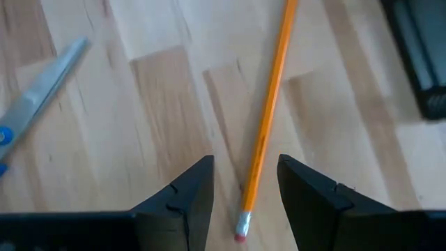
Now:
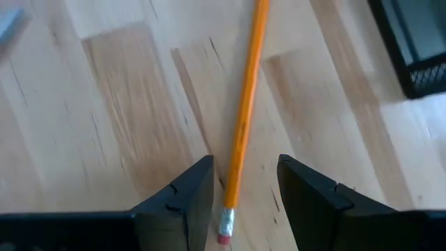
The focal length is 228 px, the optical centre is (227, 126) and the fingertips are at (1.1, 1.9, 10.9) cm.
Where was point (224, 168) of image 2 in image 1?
[244, 176]
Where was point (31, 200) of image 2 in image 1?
[86, 192]
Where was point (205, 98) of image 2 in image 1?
[230, 114]
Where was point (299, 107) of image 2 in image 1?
[314, 124]
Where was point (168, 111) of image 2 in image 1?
[197, 123]
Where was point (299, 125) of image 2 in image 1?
[313, 141]
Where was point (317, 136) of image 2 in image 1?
[330, 151]
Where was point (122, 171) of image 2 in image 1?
[157, 171]
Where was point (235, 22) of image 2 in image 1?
[260, 46]
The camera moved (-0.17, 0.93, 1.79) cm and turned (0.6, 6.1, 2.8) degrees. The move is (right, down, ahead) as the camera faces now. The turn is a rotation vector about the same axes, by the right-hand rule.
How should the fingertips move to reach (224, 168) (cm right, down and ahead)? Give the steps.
In image 1: (244, 176)
Lens distortion: small
Corrected for the turn = (244, 176) rotated by (-0.6, -6.1, -2.8) degrees = (222, 178)
Parallax in y = 178 - 168 = 10 px
Pixels from centre = 178 - 126 = 52 px
Depth = (focal length * move down - pixels from centre * move ahead) / parallax = (228 * 0.93 - 52 * 1.79) / 10 = (212.04 - 93.08) / 10 = 118.96 / 10 = 11.9 cm
Right of the camera = (x - centre x) * depth / focal length = (224 - 227) * 11.9 / 228 = -0.2 cm
Down from the camera = (y - centre y) * depth / focal length = (168 - 126) * 11.9 / 228 = 2.2 cm
Offset = (right, down, depth) - fingertips = (-0.2, 2.2, 11.9) - (1.1, 1.9, 10.9) = (-1.3, 0.3, 1.0) cm
Between the fingers? maybe
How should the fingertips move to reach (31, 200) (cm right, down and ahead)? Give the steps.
In image 1: (86, 192)
Lens distortion: small
Corrected for the turn = (86, 192) rotated by (-0.6, -6.1, -2.8) degrees = (53, 208)
Parallax in x = 53 - 31 = 22 px
Pixels from centre = 53 - 227 = -174 px
Depth = (focal length * move right - pixels from centre * move ahead) / parallax = (228 * (-0.17) - (-174) * 1.79) / 22 = (-38.76 - (-311.46)) / 22 = 272.7 / 22 = 12.4 cm
Right of the camera: about -10.8 cm
Down from the camera: about 4.1 cm
Offset = (right, down, depth) - fingertips = (-10.8, 4.1, 12.4) - (1.1, 1.9, 10.9) = (-11.9, 2.2, 1.5) cm
Between the fingers? no
